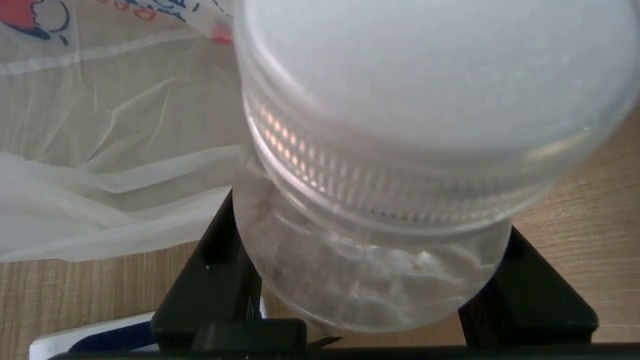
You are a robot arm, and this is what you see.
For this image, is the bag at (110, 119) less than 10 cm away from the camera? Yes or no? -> No.
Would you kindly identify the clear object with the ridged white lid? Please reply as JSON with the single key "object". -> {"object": "plastic container"}
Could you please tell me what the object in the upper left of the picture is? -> It is a translucent plastic bag with some red and blue printing on it.
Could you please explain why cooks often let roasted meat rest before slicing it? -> Resting helps the meat keep more of its juices when it is sliced.
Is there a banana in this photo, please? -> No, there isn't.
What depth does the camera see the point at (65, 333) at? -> Approximately 14.4 cm.
